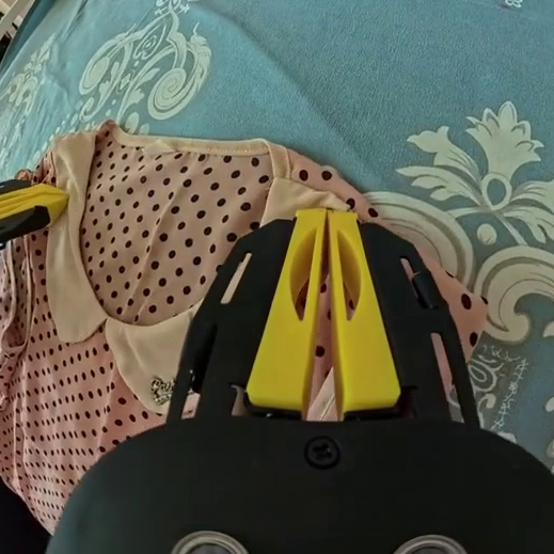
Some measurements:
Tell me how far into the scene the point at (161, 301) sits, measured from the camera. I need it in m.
In camera coordinates, the point at (161, 301) has a depth of 0.191 m.

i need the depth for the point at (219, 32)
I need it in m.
Looking through the camera, the point at (219, 32) is about 0.192 m away.

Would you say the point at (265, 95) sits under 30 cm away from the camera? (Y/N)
Y

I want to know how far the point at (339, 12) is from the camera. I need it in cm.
Relative to the camera, the point at (339, 12) sits at a depth of 15.8 cm.

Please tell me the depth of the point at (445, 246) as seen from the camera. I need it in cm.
The distance from the camera to the point at (445, 246) is 13.7 cm.

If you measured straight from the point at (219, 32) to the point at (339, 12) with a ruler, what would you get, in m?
Taking depth into account, the point at (219, 32) and the point at (339, 12) are 0.103 m apart.

